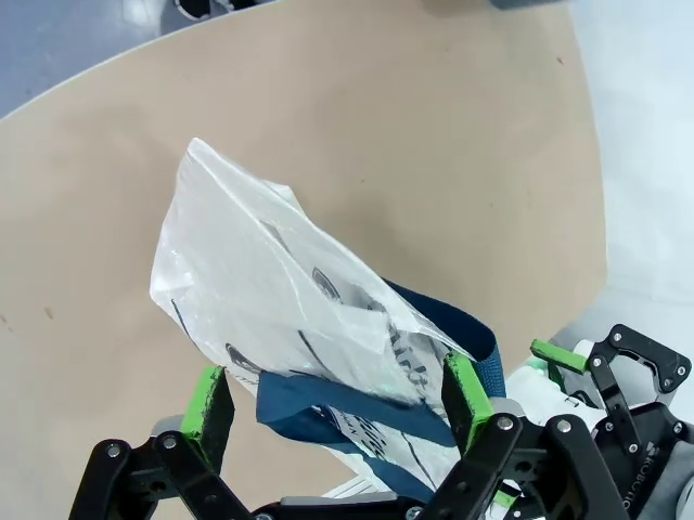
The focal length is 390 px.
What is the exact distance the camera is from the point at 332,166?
391 mm

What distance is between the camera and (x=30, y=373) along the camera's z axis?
31.0cm

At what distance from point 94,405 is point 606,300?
1.427 m

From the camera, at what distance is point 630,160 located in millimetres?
904

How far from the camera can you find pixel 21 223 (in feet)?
0.915

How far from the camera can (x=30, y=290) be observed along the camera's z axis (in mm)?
296

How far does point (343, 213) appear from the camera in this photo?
410 millimetres

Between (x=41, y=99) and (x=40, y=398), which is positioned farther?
(x=40, y=398)

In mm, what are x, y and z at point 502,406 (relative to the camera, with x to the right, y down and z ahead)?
(46, 42, 105)

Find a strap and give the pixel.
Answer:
(326, 407)

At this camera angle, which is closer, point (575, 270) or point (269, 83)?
point (269, 83)

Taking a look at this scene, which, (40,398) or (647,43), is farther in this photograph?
(647,43)

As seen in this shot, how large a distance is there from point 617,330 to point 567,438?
141 millimetres

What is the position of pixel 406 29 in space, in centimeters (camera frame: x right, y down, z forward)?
(6.7, -26.3, 38.1)

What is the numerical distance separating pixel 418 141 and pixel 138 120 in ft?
0.963

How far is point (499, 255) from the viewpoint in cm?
51.7

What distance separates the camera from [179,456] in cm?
8.7

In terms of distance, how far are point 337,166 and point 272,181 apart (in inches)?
2.73
